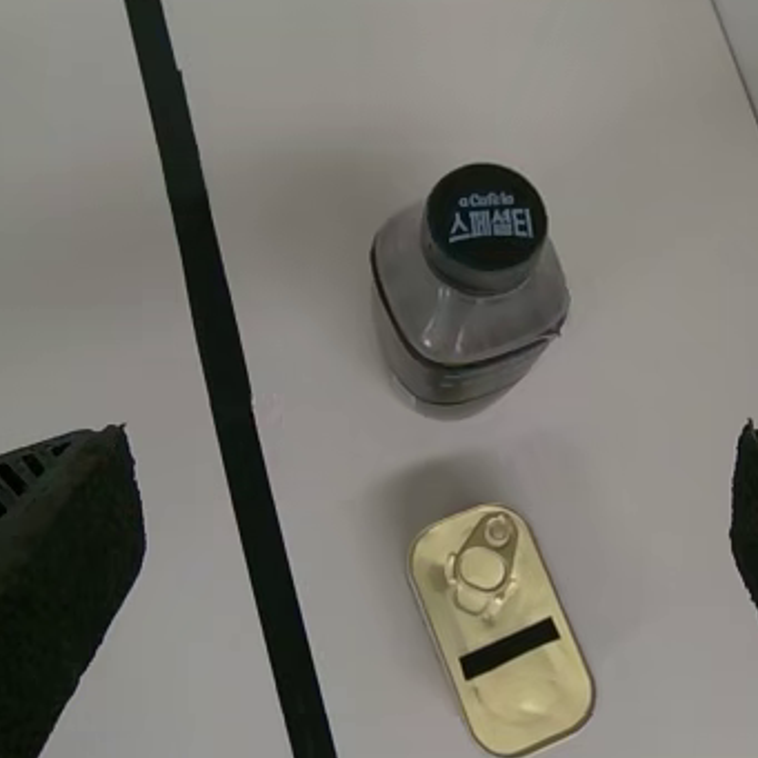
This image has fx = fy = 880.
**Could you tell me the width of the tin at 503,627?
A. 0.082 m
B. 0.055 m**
B

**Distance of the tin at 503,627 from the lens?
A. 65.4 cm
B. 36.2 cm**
B

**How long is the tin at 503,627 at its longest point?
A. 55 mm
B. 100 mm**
B

